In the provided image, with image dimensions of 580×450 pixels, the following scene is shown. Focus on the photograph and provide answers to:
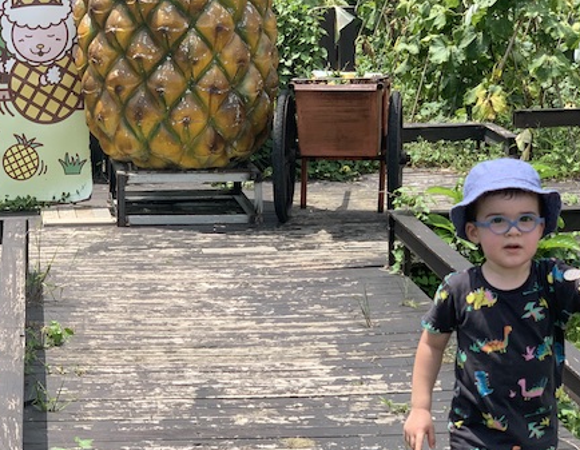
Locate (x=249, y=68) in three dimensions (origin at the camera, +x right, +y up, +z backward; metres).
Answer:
(-0.28, 1.06, -8.80)

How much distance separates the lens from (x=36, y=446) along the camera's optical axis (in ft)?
16.6

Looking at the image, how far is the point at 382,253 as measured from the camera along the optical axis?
26.3ft

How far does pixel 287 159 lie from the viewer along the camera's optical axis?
8690mm

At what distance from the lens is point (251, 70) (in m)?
8.83

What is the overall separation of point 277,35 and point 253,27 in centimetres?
91

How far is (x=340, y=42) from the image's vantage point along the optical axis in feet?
37.0

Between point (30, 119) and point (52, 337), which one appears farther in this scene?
point (30, 119)

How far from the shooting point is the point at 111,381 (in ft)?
19.1

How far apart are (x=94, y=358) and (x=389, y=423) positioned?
151 centimetres

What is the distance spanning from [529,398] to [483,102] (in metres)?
8.14

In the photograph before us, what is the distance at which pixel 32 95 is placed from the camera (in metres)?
9.46

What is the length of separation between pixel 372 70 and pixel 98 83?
4541mm

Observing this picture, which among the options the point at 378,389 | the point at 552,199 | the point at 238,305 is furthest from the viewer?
the point at 238,305

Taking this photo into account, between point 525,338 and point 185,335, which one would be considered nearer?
point 525,338

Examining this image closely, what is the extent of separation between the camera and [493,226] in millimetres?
3414

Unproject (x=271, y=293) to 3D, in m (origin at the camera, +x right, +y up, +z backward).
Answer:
(-0.10, -0.38, -7.24)

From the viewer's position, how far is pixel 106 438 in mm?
5186

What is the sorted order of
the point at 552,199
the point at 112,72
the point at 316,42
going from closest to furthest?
the point at 552,199 < the point at 112,72 < the point at 316,42

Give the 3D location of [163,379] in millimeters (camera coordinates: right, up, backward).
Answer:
(-568, -697, -5866)

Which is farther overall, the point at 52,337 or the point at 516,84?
the point at 516,84

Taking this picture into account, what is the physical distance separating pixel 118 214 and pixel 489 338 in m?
5.46

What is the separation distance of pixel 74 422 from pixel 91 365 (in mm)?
716
